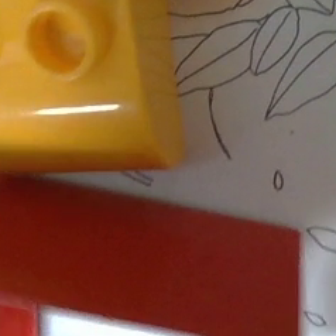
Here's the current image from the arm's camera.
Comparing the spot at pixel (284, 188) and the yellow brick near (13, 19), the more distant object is the spot at pixel (284, 188).
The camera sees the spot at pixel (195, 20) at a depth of nine centimetres.
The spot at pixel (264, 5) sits eight centimetres from the camera.
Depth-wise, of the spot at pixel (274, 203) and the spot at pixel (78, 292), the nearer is the spot at pixel (78, 292).
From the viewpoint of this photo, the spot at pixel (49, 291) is seven centimetres away.
